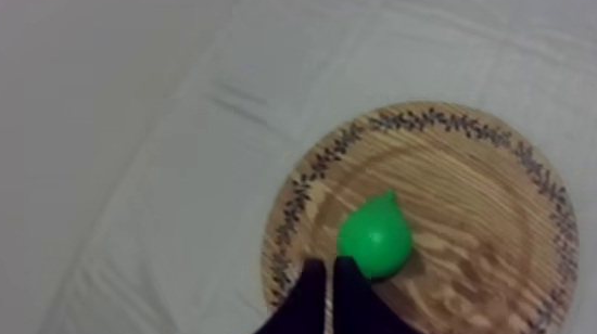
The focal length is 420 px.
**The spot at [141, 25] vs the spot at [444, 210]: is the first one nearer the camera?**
No

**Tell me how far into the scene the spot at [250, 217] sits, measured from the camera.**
495 millimetres

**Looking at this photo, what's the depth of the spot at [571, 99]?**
401 millimetres

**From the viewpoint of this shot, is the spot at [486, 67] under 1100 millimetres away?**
Yes

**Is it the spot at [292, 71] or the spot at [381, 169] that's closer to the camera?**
The spot at [381, 169]

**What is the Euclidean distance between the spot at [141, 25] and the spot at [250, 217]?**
293 millimetres

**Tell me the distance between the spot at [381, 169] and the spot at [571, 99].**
240 millimetres

